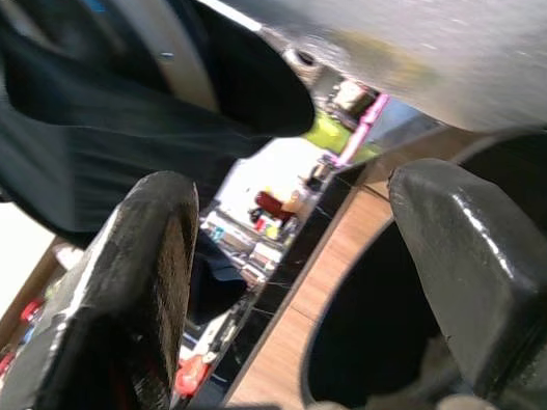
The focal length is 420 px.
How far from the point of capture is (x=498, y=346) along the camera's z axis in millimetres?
63

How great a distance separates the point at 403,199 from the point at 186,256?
0.160ft

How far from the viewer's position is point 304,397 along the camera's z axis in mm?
413

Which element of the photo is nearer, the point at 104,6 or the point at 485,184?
the point at 485,184

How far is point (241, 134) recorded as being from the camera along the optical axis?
13.56 inches

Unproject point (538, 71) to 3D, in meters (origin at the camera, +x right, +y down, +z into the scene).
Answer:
(0.136, -0.069, 0.212)

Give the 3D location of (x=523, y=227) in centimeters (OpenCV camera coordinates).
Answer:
(3.8, 0.3, 6.3)

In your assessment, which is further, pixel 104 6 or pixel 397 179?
pixel 104 6

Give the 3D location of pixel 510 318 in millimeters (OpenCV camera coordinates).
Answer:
(34, 16, 60)

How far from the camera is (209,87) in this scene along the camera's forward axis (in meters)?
0.382

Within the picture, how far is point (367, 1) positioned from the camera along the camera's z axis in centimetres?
22.2

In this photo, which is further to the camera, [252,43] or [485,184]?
[252,43]

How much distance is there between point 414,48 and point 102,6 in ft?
0.899

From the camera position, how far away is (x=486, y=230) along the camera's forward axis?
0.209ft

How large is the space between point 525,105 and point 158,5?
288 millimetres

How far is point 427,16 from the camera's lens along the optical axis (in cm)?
21.1

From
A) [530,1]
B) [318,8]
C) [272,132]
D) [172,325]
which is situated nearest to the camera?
[172,325]

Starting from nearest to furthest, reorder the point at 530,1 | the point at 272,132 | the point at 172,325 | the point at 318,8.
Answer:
the point at 172,325 < the point at 530,1 < the point at 318,8 < the point at 272,132

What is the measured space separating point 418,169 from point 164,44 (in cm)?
33.4

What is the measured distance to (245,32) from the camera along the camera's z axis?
0.392m

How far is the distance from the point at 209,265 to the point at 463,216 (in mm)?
720

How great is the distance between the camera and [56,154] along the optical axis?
45.0 centimetres
